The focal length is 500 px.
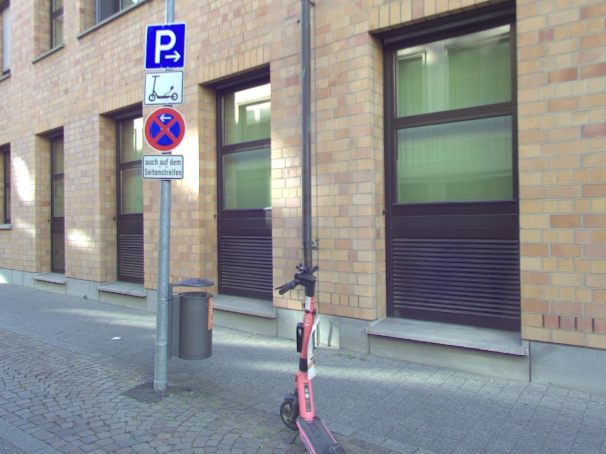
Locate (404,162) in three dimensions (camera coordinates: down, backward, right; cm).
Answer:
(-75, -594, 118)

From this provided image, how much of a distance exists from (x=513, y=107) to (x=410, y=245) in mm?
1743

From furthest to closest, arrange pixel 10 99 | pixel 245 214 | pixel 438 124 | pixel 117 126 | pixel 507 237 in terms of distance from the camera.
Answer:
pixel 10 99
pixel 117 126
pixel 245 214
pixel 438 124
pixel 507 237

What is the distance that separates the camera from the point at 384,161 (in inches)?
224

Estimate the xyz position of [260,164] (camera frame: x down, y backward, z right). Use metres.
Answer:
(-0.90, -7.35, -0.63)

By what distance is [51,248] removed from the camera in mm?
11504

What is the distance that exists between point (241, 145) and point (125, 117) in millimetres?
3060

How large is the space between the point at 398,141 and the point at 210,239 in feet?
10.8

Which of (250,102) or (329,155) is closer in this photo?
(329,155)

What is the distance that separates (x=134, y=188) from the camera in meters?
9.78

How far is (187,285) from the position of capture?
762 centimetres

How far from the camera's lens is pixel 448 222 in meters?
5.42

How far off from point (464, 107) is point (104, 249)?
7.00m

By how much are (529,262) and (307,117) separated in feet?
9.11

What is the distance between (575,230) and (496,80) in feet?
6.00

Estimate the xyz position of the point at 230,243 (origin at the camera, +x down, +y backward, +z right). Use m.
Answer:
(0.24, -7.56, -1.11)

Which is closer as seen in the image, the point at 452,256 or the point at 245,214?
the point at 452,256

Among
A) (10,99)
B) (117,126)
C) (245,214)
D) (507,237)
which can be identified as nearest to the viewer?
(507,237)

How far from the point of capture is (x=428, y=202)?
553 centimetres

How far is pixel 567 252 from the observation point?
4.48m

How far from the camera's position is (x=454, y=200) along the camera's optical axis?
211 inches

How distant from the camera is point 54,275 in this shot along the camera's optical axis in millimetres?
11173

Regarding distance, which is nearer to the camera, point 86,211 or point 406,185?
point 406,185
